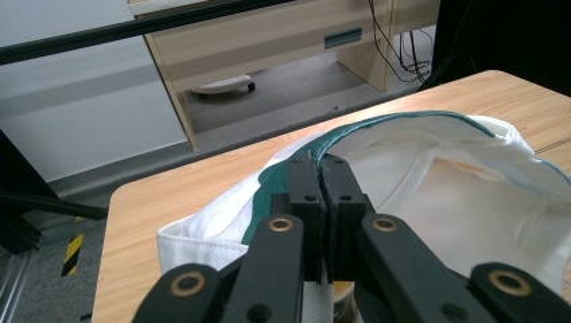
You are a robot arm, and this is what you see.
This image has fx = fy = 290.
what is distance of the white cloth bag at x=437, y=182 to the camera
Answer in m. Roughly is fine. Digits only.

0.21

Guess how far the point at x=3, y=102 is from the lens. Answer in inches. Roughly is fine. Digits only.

45

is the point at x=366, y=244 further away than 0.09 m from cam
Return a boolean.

false

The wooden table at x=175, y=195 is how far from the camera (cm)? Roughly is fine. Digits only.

45

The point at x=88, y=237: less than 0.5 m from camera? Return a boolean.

false

